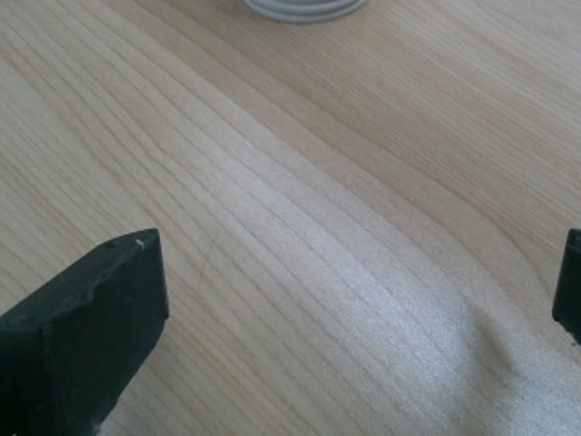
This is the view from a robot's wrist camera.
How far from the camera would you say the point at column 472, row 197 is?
The point at column 472, row 197 lies at roughly 5.2 in from the camera.
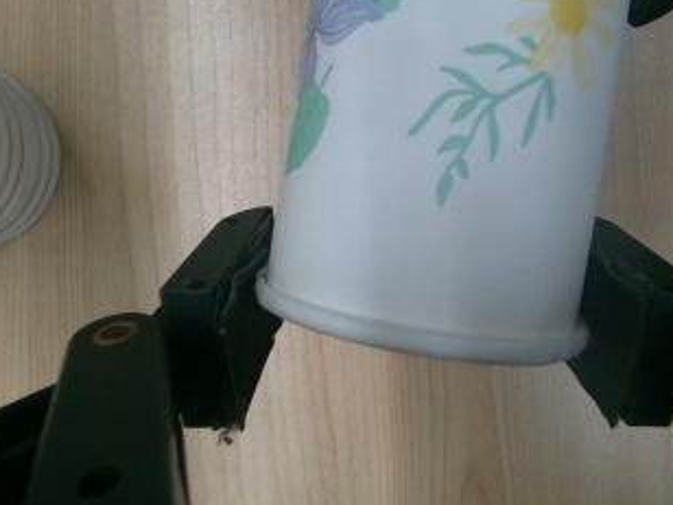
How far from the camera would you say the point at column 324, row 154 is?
The point at column 324, row 154 lies at roughly 2.6 in from the camera.
